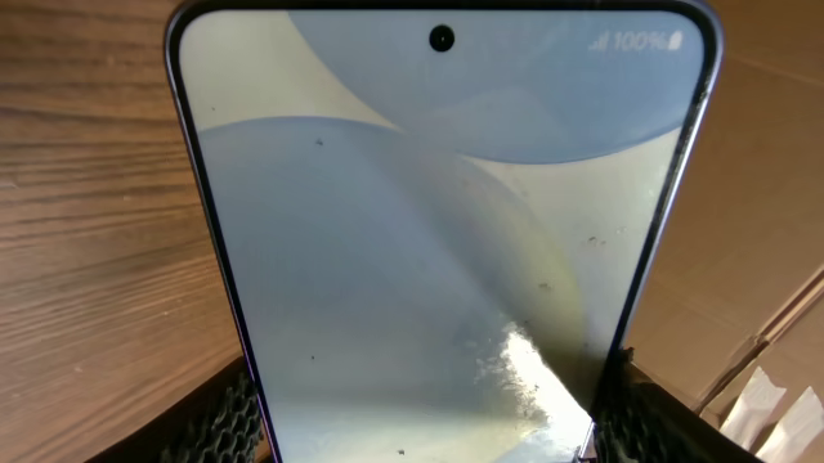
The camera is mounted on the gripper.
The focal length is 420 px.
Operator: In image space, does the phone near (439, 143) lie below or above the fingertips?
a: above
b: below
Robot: a
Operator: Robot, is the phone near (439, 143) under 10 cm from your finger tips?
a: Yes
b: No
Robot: a
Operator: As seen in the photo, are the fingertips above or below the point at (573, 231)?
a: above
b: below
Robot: b
